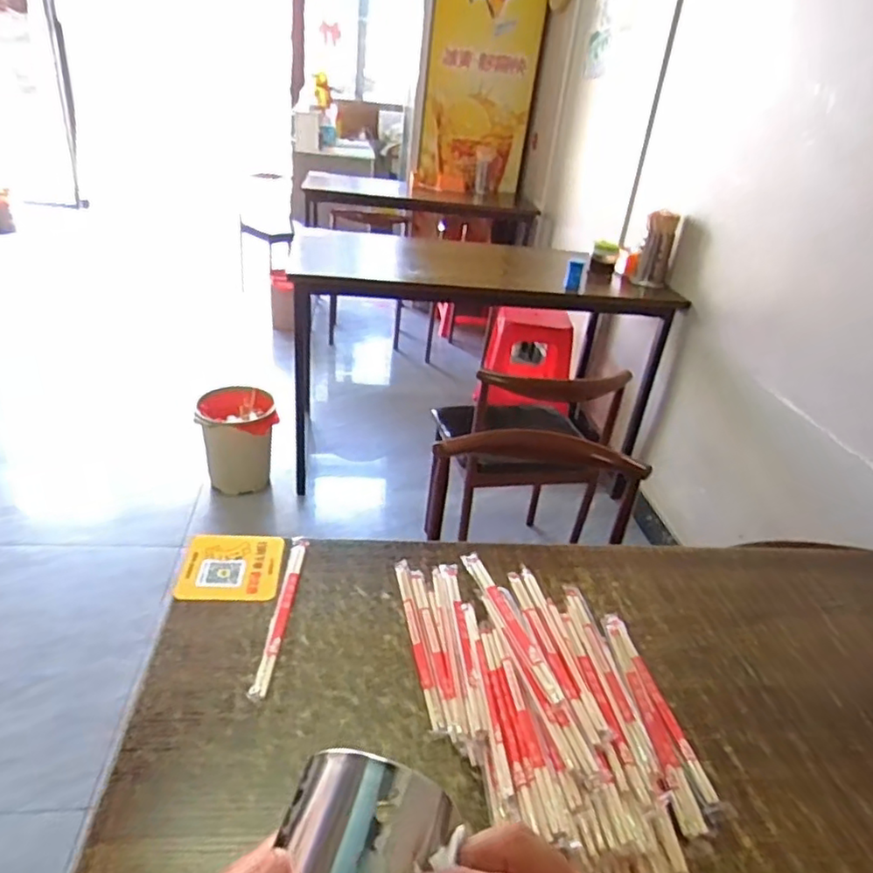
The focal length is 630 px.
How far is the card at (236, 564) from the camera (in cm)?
67.3
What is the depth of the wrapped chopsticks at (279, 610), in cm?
62.7
